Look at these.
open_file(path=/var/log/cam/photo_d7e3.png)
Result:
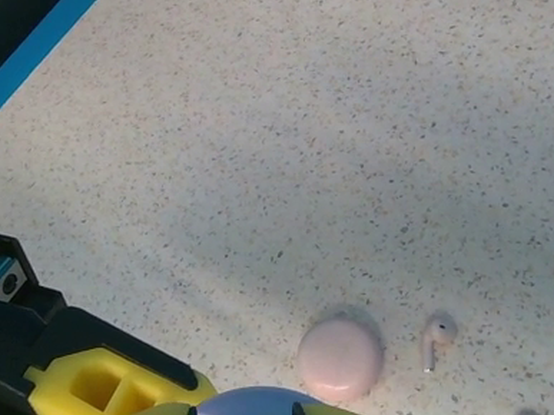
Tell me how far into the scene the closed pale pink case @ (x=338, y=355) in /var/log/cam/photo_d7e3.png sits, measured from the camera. Estimated at 32.6 cm.
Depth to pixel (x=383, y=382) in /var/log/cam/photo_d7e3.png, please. Somewhere near 33.0 cm.
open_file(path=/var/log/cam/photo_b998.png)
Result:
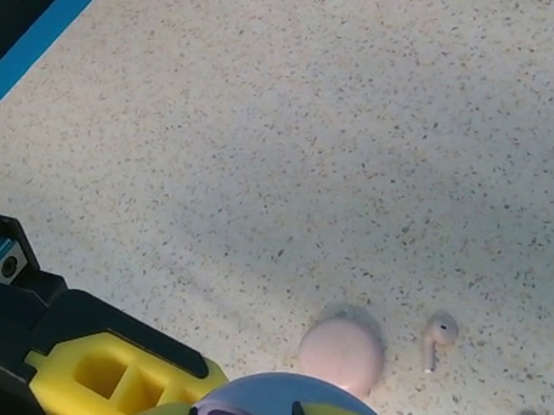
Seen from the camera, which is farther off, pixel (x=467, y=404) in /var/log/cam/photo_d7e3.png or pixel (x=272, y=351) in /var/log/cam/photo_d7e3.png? Farther: pixel (x=272, y=351) in /var/log/cam/photo_d7e3.png
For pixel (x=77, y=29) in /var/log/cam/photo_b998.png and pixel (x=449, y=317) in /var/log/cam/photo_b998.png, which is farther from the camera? Pixel (x=77, y=29) in /var/log/cam/photo_b998.png is the farther one.
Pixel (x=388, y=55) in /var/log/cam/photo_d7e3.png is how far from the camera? Maybe 45.1 cm.
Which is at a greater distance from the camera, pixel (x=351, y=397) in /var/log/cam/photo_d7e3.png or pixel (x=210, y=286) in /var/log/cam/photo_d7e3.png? Pixel (x=210, y=286) in /var/log/cam/photo_d7e3.png.
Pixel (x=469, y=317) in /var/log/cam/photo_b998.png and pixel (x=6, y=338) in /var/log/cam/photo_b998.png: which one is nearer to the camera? Closer: pixel (x=6, y=338) in /var/log/cam/photo_b998.png
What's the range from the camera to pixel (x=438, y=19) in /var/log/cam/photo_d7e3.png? Its depth is about 45.2 cm.
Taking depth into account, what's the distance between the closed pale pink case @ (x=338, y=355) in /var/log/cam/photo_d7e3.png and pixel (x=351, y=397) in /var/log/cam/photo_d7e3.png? Approximately 2.4 cm.
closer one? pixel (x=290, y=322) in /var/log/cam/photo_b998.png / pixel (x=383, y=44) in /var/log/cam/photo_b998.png Pixel (x=290, y=322) in /var/log/cam/photo_b998.png is nearer the lens.
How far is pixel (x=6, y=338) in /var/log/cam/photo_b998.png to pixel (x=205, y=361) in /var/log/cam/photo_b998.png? Best guess: 4.5 cm.
